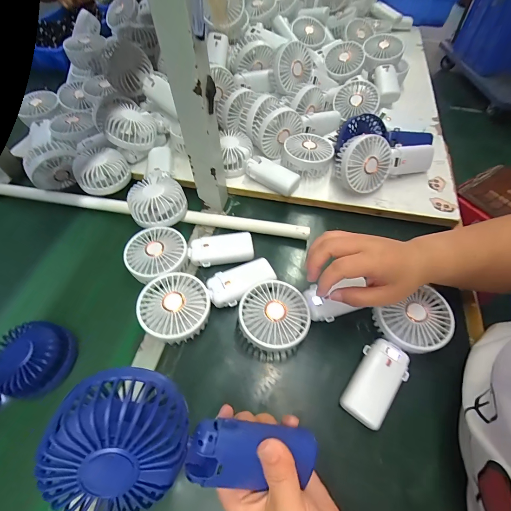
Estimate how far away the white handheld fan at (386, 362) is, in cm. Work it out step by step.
Endpoints: (438, 292), (343, 409)
Real size ≈ 18.5 cm
Size in pixels = √((438 - 343)² + (409 - 292)²) = 151 px
Focal length ≈ 280 px
Distance = focal length × real size / size in pixels = 280 × 18.5 / 151 = 34.3 cm
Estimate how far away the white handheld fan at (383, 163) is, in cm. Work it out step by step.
Endpoints: (336, 155), (426, 171)
Real size ≈ 15.3 cm
Size in pixels = √((426 - 336)² + (171 - 155)²) = 91 px
Distance = focal length × real size / size in pixels = 280 × 15.3 / 91 = 47.1 cm
